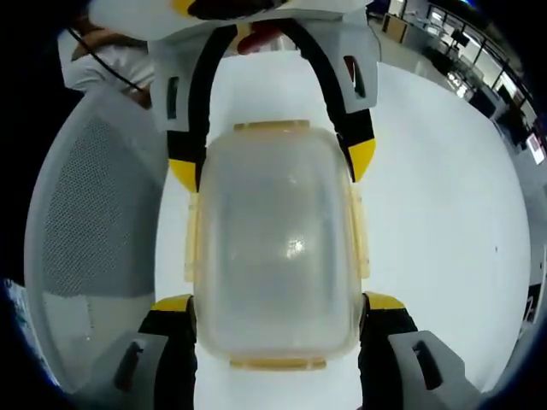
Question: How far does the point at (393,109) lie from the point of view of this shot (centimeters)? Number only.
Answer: 23.0

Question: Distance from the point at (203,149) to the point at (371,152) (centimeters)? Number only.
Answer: 11.2

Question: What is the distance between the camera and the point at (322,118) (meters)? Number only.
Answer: 0.222

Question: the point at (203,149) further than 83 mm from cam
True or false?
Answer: true

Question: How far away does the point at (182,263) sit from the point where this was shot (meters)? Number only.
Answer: 0.173

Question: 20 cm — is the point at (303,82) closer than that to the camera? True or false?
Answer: false

